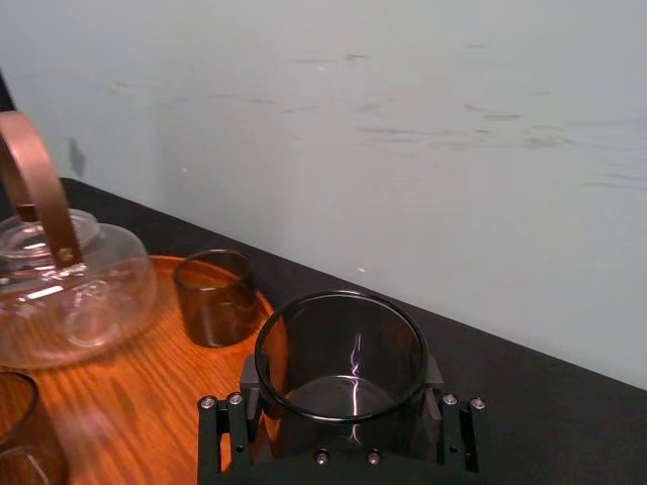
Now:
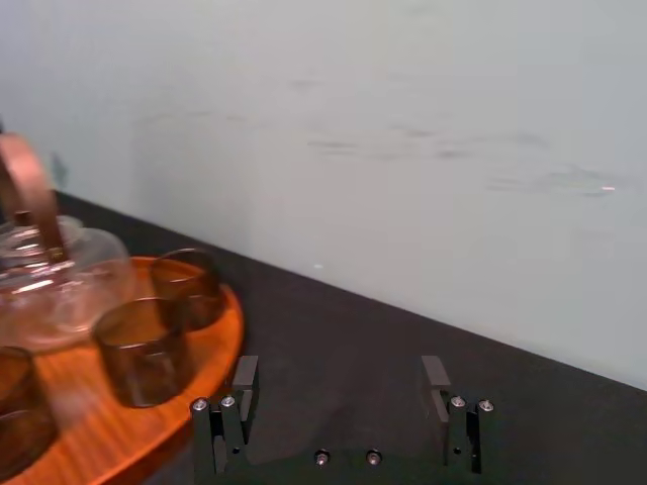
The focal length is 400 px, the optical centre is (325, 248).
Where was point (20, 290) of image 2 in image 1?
[25, 297]
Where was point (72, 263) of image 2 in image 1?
[84, 266]
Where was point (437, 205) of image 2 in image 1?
[514, 201]
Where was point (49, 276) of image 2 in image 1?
[58, 281]
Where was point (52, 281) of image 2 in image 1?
[62, 287]
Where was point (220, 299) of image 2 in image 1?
[255, 310]
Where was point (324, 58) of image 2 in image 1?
[378, 25]
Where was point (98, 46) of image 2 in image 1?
[117, 25]
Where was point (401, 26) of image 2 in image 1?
out of view
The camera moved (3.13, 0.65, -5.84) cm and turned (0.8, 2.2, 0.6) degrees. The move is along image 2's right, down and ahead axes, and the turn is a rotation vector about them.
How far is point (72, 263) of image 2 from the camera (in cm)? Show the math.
Match in image 1: (84, 266)
Lens distortion: small
Corrected for the turn = (84, 266) rotated by (-0.8, -2.2, -0.6) degrees = (63, 275)
Parallax in y = 275 - 263 = 12 px
Pixels from centre = 275 - 248 = 27 px
Depth = (focal length * move down - pixels from centre * move ahead) / parallax = (400 * 0.65 - 27 * (-5.84)) / 12 = (260 - (-157.68)) / 12 = 417.68 / 12 = 34.8 cm
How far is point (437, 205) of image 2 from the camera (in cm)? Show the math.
Match in image 1: (514, 201)
Lens distortion: small
Corrected for the turn = (514, 201) rotated by (-0.8, -2.2, -0.6) degrees = (495, 206)
Parallax in x = 495 - 437 = 58 px
Pixels from centre = 495 - 325 = 170 px
Depth = (focal length * move right - pixels from centre * move ahead) / parallax = (400 * 3.13 - 170 * (-5.84)) / 58 = (1252 - (-992.8)) / 58 = 2244.8 / 58 = 38.7 cm
